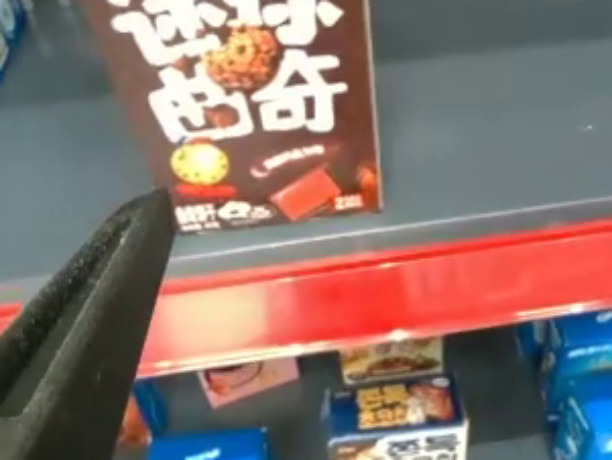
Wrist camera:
Q1. distance camera the surface at [299, 428]
Measure in millimetres. No need to be exact.
A1. 618 mm

Q2. How far is the surface at [531, 371] from me, looking through this camera? Measure in millimetres. No need to be exact.
A2. 628 mm

Q3. In terms of depth, which comes first from the camera: the surface at [92, 137] or the surface at [147, 94]?
A3. the surface at [147, 94]

Q4. distance the brown box at [249, 49] and the surface at [299, 428]
Measure in millimetres. No need to be exact.
A4. 456 mm

